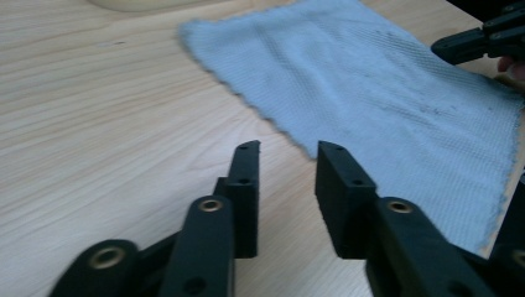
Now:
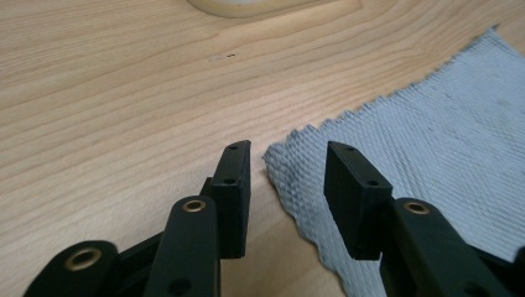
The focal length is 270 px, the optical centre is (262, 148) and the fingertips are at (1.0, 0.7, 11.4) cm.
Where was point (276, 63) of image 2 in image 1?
[163, 50]
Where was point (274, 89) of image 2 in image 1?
[156, 71]
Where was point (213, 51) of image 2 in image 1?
[102, 39]
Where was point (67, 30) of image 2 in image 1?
out of view
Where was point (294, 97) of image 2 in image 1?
[175, 76]
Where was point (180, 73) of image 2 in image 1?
[65, 57]
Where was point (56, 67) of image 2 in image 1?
out of view
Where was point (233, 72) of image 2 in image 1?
[119, 56]
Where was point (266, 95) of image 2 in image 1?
[148, 76]
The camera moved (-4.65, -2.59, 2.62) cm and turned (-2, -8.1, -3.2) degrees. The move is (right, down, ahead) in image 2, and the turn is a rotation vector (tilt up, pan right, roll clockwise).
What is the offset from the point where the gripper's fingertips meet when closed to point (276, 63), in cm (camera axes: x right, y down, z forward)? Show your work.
Same point in image 1: (163, 50)
Lens distortion: small
With the camera's turn undone = (163, 50) rotated by (2, 8.1, 3.2) degrees = (209, 39)
Parallax in x = 209 − 276 = -67 px
Pixels from centre = 209 − 262 = -53 px
Depth = (focal length × move right − pixels from centre × move ahead) ÷ parallax = (270 × (-4.65) − (-53) × 2.62) ÷ (-67) = (-1255.5 − (-138.86)) ÷ (-67) = -1116.64 ÷ (-67) = 16.7 cm
Right of the camera = (x − centre x) × depth ÷ focal length = (276 − 262) × 16.7 ÷ 270 = 0.9 cm
Down from the camera = (y − centre y) × depth ÷ focal length = (63 − 148) × 16.7 ÷ 270 = -5.3 cm
Offset = (right, down, depth) − fingertips = (0.9, -5.3, 16.7) − (1.0, 0.7, 11.4) = (-0.1, -6.0, 5.3) cm
Is that point where the fingertips would close? no
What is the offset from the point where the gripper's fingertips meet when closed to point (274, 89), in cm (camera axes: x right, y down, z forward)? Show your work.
Same point in image 1: (156, 71)
Lens distortion: small
With the camera's turn undone = (156, 71) rotated by (2, 8.1, 3.2) degrees = (202, 60)
Parallax in x = 202 − 274 = -72 px
Pixels from centre = 202 − 262 = -60 px
Depth = (focal length × move right − pixels from centre × move ahead) ÷ parallax = (270 × (-4.65) − (-60) × 2.62) ÷ (-72) = (-1255.5 − (-157.2)) ÷ (-72) = -1098.3 ÷ (-72) = 15.3 cm
Right of the camera = (x − centre x) × depth ÷ focal length = (274 − 262) × 15.3 ÷ 270 = 0.7 cm
Down from the camera = (y − centre y) × depth ÷ focal length = (89 − 148) × 15.3 ÷ 270 = -3.3 cm
Offset = (right, down, depth) − fingertips = (0.7, -3.3, 15.3) − (1.0, 0.7, 11.4) = (-0.3, -4.0, 3.9) cm
Is that point where the fingertips would close? no
